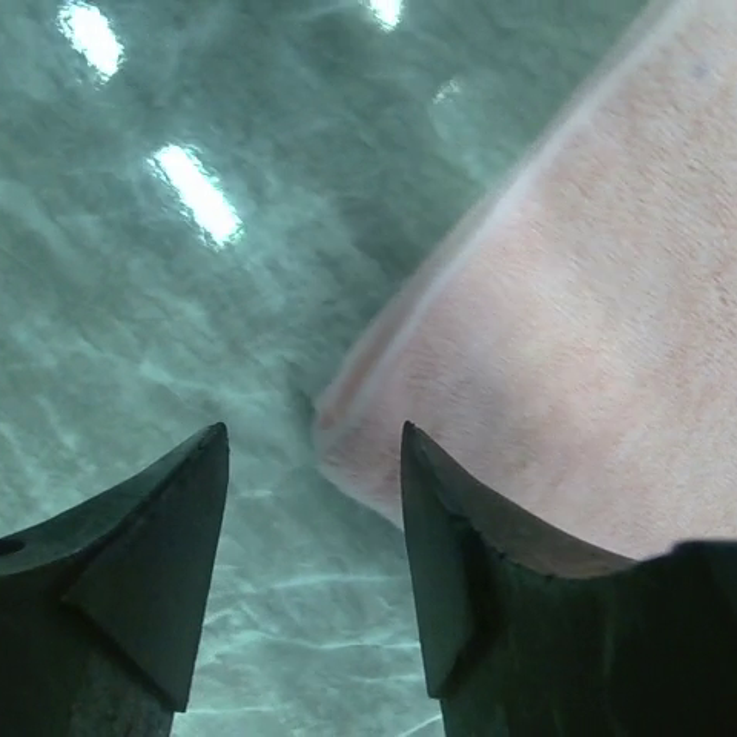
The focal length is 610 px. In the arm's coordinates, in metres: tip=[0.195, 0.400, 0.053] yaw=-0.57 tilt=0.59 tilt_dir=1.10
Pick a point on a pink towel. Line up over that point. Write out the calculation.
Pink towel: at (599, 344)
Going straight down, the gripper lands at: (326, 391)
Error right in the picture ~ 0.076 m
Error up in the picture ~ 0.019 m
Picture right, in the arm's axes = (cos(yaw), sin(yaw)) = (cos(-0.57), sin(-0.57)) = (0.842, -0.540)
Picture up, in the arm's axes = (-sin(yaw), cos(yaw)) = (0.540, 0.842)
Move = error right * picture right + error up * picture up = 0.076 * (0.842, -0.540) + 0.019 * (0.540, 0.842) = (0.074, -0.025) m
New position = tip + move = (0.195, 0.400) + (0.074, -0.025) = (0.269, 0.375) m
Length of the move = sqrt(0.074**2 + (-0.025)**2) = 0.078 m
Lined up before the move (within 0.02 m)? 0.078 >= 0.02, so no
